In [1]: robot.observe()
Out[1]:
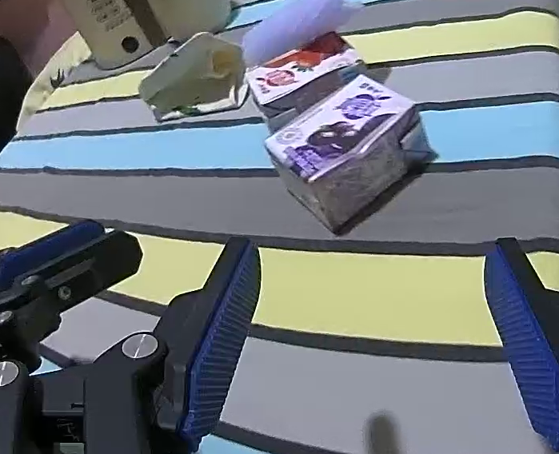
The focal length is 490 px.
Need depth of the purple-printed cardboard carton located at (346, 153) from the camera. 23.2 cm
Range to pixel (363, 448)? 17.7 cm
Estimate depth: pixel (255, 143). 33.2 cm
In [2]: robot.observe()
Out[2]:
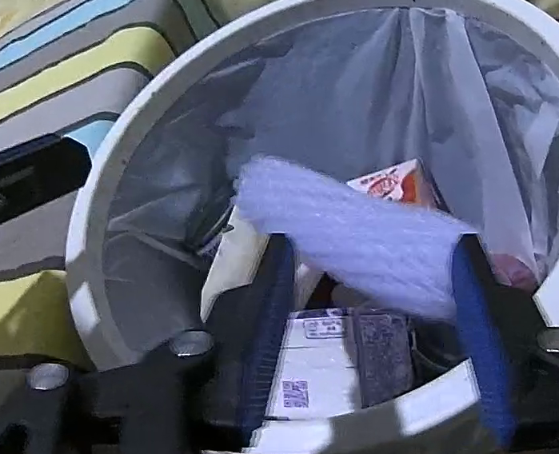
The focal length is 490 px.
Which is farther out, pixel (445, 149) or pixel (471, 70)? pixel (445, 149)
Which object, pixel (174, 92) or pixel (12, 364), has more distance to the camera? pixel (174, 92)
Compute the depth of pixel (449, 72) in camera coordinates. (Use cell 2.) 24.3 cm
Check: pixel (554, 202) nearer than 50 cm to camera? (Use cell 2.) yes
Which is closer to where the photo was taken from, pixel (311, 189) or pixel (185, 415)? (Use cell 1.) pixel (185, 415)
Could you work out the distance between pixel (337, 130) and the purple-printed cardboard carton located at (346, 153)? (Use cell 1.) 2.0 cm
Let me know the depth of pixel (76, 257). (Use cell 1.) 17.5 cm
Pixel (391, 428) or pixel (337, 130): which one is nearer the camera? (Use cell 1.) pixel (391, 428)
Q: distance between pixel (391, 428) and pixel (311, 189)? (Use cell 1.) 11.4 cm
